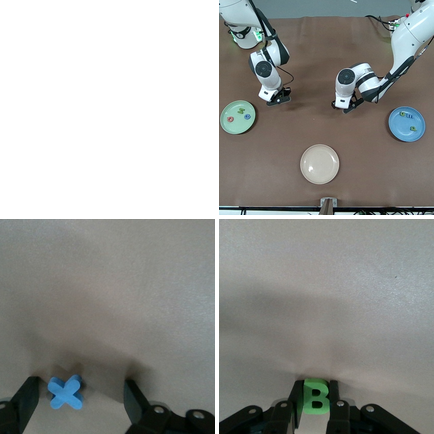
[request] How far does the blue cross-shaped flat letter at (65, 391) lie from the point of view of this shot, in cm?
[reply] 14.1 cm
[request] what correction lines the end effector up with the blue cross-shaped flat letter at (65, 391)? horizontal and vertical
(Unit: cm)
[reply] left by 1.0 cm and up by 1.1 cm
